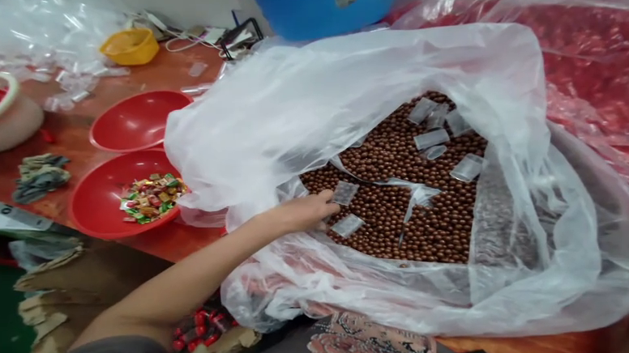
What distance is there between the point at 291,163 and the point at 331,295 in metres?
0.267

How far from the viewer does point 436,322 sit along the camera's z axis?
0.287m

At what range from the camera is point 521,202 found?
0.310m

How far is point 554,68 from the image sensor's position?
1.777 feet

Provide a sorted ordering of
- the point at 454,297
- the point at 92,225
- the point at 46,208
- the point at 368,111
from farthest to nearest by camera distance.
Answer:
the point at 46,208, the point at 92,225, the point at 368,111, the point at 454,297

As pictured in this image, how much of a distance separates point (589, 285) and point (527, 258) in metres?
0.063

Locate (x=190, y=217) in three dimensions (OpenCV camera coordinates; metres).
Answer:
(-0.240, 0.108, 0.494)

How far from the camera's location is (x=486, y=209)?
0.353m

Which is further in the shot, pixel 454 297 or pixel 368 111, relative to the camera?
pixel 368 111

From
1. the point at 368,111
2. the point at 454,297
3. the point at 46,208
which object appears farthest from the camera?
the point at 46,208

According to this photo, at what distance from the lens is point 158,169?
56.3 cm

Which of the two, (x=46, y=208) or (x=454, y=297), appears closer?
(x=454, y=297)

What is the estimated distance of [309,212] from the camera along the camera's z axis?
1.193ft

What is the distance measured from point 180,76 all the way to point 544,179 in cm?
95.5

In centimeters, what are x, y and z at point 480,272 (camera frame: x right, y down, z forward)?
(22.1, 16.7, 30.2)

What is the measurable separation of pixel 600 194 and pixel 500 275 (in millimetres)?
198

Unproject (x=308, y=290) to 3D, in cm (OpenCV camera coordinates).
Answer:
(-0.9, 22.2, 34.0)

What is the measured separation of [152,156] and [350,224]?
0.438m

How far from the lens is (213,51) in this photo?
915mm

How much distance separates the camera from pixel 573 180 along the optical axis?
0.310 metres

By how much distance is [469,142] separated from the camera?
434mm

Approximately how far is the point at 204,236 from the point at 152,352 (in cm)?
32.7
